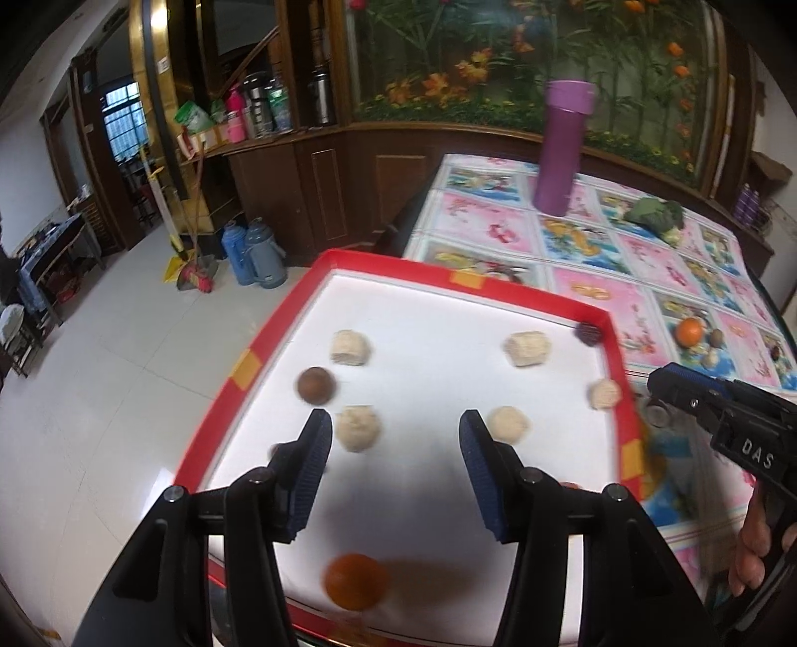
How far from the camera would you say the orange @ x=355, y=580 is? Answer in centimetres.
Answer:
10.6
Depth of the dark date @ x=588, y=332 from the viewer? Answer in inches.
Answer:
8.9
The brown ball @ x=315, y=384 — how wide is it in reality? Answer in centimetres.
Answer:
2.5
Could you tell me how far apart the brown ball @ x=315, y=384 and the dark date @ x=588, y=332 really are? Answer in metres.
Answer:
0.221
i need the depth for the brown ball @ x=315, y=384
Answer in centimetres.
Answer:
18.2
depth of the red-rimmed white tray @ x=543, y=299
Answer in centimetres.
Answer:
23.9
